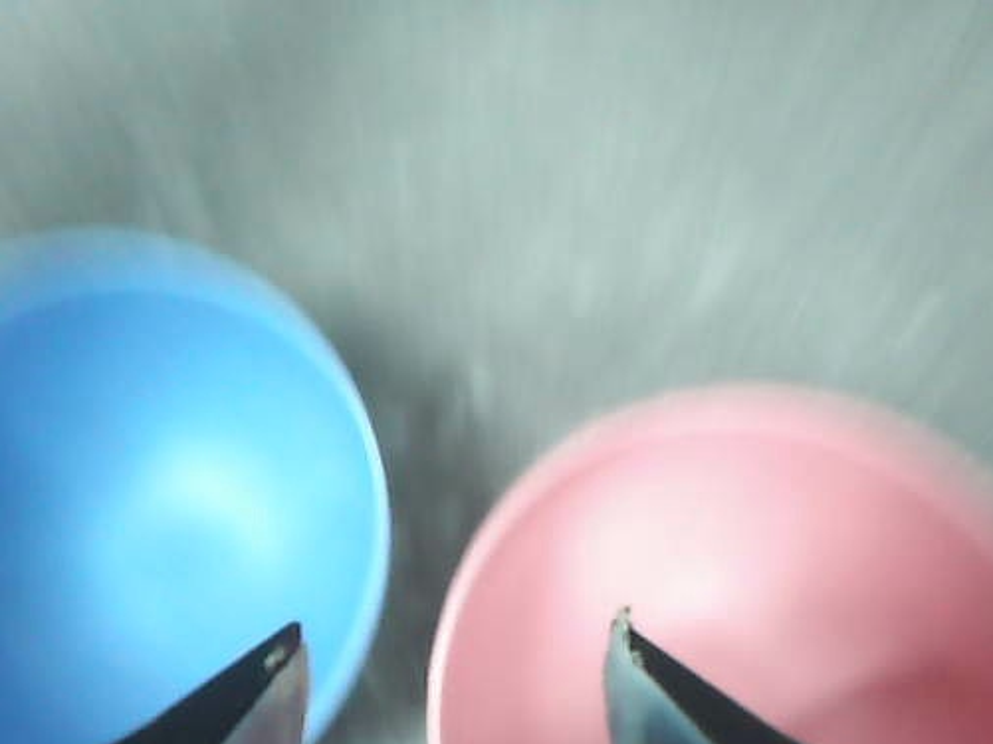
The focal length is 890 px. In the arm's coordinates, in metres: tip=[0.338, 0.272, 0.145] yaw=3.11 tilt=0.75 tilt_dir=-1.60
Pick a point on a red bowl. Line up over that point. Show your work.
Red bowl: pixel (760, 655)
Going straight down, the gripper lands at: (454, 703)
Offset right in the picture: about 0.088 m
Offset up in the picture: about 0.023 m
Picture right, in the arm's axes = (cos(yaw), sin(yaw)) = (cos(3.11), sin(3.11)) = (-1.000, 0.032)
Picture up, in the arm's axes = (-sin(yaw), cos(yaw)) = (-0.032, -1.000)
Move = offset right * picture right + offset up * picture up = 0.088 * (-1.000, 0.032) + 0.023 * (-0.032, -1.000) = (-0.089, -0.020) m
Target = tip + move = (0.338, 0.272) + (-0.089, -0.020) = (0.249, 0.252) m
Distance to move = sqrt((-0.089)^2 + (-0.020)^2) = 0.091 m
Lined up before moving (within 0.02 m)? 0.091 >= 0.02, so no
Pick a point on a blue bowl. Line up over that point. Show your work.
Blue bowl: pixel (66, 514)
Going straight down, the gripper lands at: (454, 703)
Offset right in the picture: about -0.115 m
Offset up in the picture: about 0.060 m
Picture right, in the arm's axes = (cos(yaw), sin(yaw)) = (cos(3.11), sin(3.11)) = (-1.000, 0.032)
Picture up, in the arm's axes = (-sin(yaw), cos(yaw)) = (-0.032, -1.000)
Move = offset right * picture right + offset up * picture up = -0.115 * (-1.000, 0.032) + 0.060 * (-0.032, -1.000) = (0.113, -0.064) m
Target = tip + move = (0.338, 0.272) + (0.113, -0.064) = (0.451, 0.208) m
Distance to move = sqrt(0.113^2 + (-0.064)^2) = 0.130 m
Lined up before moving (within 0.02 m)? 0.130 >= 0.02, so no
